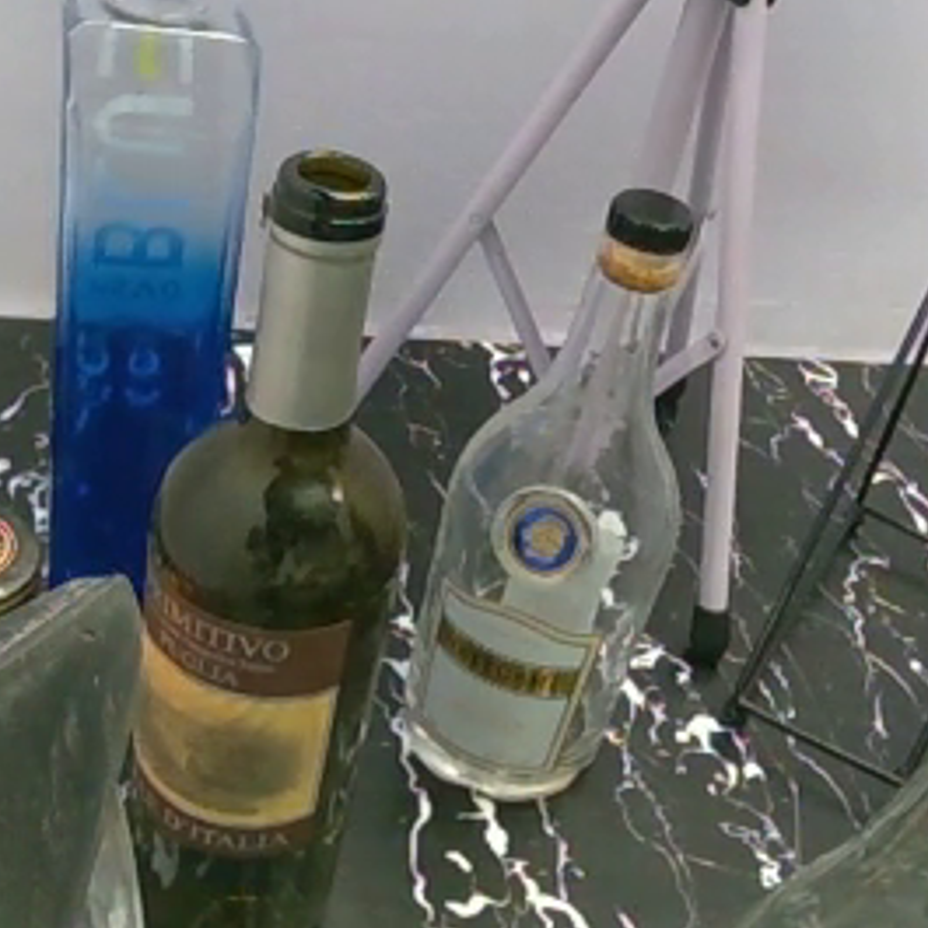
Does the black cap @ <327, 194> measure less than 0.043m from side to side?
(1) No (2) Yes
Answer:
(2) Yes
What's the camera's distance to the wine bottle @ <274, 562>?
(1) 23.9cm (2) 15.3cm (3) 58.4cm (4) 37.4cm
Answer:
(4) 37.4cm
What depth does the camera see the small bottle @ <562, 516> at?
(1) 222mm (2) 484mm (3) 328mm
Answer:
(2) 484mm
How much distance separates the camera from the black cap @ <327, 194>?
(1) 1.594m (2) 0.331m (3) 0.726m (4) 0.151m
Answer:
(2) 0.331m
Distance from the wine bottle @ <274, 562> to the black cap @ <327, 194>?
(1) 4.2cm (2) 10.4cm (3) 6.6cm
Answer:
(2) 10.4cm
